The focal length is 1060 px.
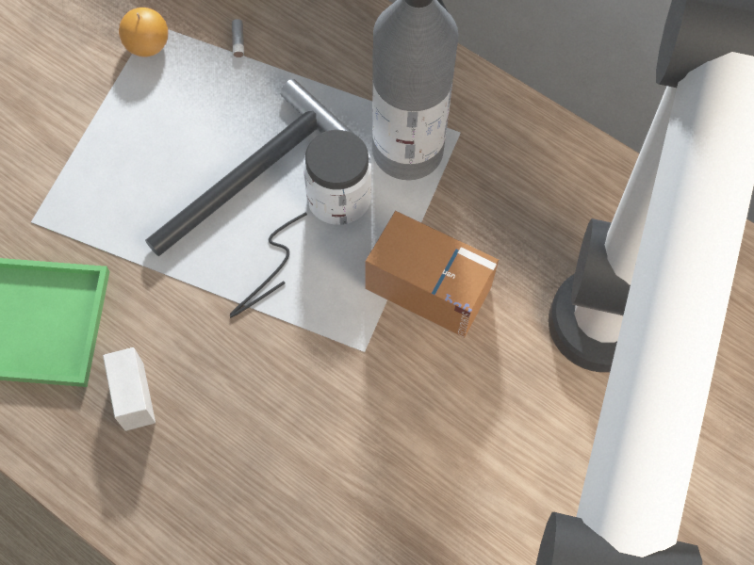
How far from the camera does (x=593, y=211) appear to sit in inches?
50.14

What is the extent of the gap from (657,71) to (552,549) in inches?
14.95

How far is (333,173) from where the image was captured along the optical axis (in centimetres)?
117.4

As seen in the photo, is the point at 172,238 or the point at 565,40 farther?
the point at 565,40

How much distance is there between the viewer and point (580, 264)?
109.1 centimetres

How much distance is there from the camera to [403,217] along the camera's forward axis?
1177mm

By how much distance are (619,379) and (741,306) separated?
0.557 m

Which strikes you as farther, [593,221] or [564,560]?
[593,221]

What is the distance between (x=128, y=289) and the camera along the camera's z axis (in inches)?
48.38

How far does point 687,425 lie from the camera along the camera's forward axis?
714 mm

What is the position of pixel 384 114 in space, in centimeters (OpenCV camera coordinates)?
(0.8, -18.7, 117.4)

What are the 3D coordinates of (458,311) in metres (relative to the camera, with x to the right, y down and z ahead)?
(0.088, 0.031, 1.147)

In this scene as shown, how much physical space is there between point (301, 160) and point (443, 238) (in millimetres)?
233

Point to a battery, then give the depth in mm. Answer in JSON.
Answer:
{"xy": [237, 38], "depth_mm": 1349}

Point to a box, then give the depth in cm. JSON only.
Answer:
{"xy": [128, 389], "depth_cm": 112.5}

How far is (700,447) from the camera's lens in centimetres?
116.1

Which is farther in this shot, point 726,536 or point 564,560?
point 726,536

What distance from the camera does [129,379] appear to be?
1129mm

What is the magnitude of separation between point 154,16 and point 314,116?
0.785 feet
